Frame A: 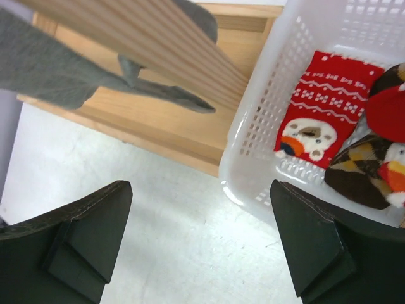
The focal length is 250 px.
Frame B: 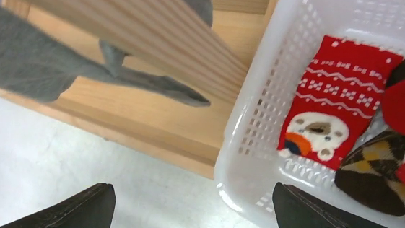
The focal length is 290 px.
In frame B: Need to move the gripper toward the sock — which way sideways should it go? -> right
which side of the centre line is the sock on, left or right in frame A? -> right
